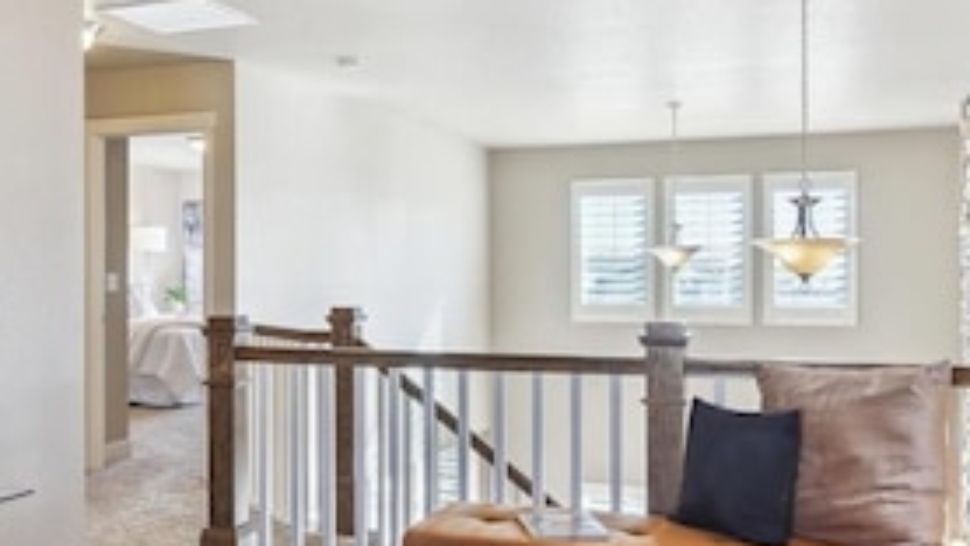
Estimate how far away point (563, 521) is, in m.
3.398
